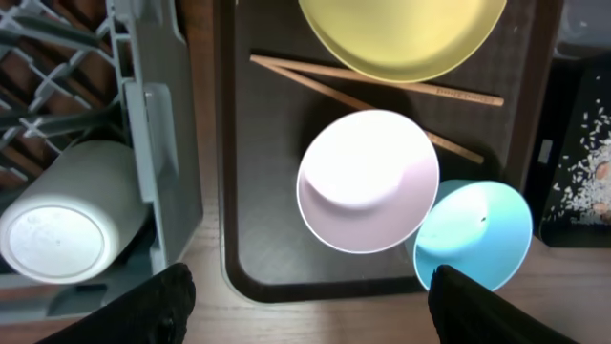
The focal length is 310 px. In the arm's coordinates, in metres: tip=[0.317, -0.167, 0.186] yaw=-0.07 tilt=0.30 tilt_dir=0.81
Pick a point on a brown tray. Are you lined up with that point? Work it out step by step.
Brown tray: pixel (258, 258)
Where the gripper would land: (266, 163)
Gap right in the image ≈ -0.009 m
Gap up in the image ≈ -0.093 m
Image right, in the arm's axes = (cos(yaw), sin(yaw)) = (cos(-0.07), sin(-0.07)) = (0.998, -0.070)
Image up, in the arm's axes = (-sin(yaw), cos(yaw)) = (0.070, 0.998)
Move = gap right · image right + gap up · image up = -0.009 · (0.998, -0.070) + (-0.093) · (0.070, 0.998) = (-0.015, -0.092) m
New position = tip + move = (0.317, -0.167) + (-0.015, -0.092) = (0.302, -0.259) m
Distance to move = √((-0.015)² + (-0.092)²) = 0.093 m
Lined up (within 0.02 m)? 0.093 ≥ 0.02, so no
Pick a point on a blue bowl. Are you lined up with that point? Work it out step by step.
Blue bowl: pixel (474, 234)
Where the gripper would land: (266, 163)
Gap right in the image ≈ 0.221 m
Gap up in the image ≈ -0.082 m
Image right, in the arm's axes = (cos(yaw), sin(yaw)) = (cos(-0.07), sin(-0.07)) = (0.998, -0.070)
Image up, in the arm's axes = (-sin(yaw), cos(yaw)) = (0.070, 0.998)
Move = gap right · image right + gap up · image up = 0.221 · (0.998, -0.070) + (-0.082) · (0.070, 0.998) = (0.215, -0.097) m
New position = tip + move = (0.317, -0.167) + (0.215, -0.097) = (0.532, -0.264) m
Distance to move = √(0.215² + (-0.097)²) = 0.236 m
Lined up (within 0.02 m)? 0.236 ≥ 0.02, so no
